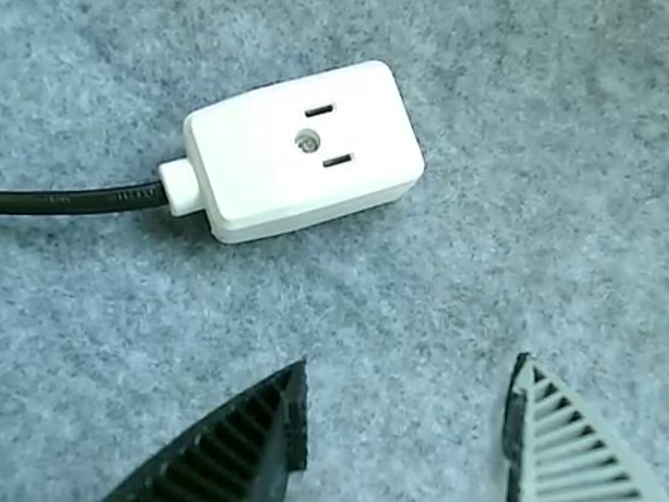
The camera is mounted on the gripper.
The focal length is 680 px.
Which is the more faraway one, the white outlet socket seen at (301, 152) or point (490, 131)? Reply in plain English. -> Checking the white outlet socket seen at (301, 152) against point (490, 131), the farther from the camera turns out to be point (490, 131).
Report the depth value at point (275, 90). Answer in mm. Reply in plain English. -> Point (275, 90) has a depth from the camera of 154 mm.
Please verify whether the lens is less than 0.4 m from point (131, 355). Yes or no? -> Yes.
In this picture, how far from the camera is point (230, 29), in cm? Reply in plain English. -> The z-distance from the camera to point (230, 29) is 18 cm.
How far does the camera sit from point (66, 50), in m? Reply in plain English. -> The camera sees point (66, 50) at a depth of 0.17 m.
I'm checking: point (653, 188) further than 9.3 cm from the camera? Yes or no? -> Yes.
